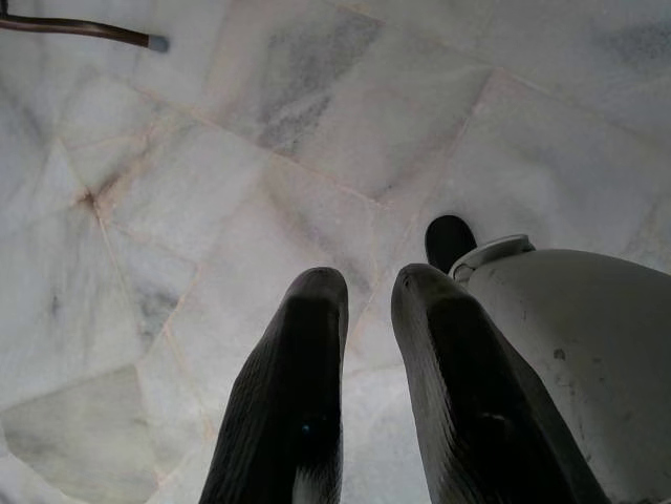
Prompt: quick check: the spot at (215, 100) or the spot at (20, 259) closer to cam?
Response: The spot at (215, 100).

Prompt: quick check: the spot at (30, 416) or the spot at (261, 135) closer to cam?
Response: The spot at (261, 135).

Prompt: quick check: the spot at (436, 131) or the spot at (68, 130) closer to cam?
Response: The spot at (436, 131).

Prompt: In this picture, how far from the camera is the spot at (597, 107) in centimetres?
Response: 58.4 centimetres.

